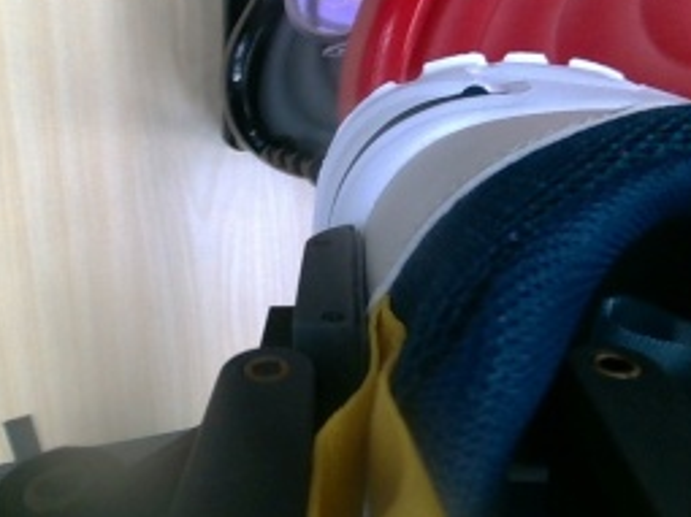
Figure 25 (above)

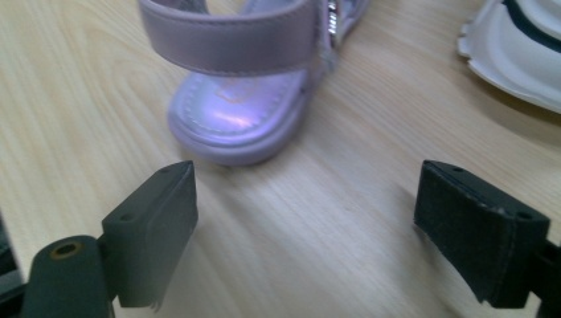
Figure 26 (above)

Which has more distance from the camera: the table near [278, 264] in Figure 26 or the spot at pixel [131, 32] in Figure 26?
The spot at pixel [131, 32] in Figure 26.
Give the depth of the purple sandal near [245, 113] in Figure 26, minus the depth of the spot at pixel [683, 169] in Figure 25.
1.6 inches.
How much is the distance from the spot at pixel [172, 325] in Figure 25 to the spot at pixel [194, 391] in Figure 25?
2.6 inches.
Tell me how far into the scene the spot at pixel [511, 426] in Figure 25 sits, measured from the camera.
2.6 inches.
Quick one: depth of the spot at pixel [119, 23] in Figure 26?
6.7 inches.
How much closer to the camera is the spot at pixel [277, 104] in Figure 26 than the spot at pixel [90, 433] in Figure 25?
15.5 inches.
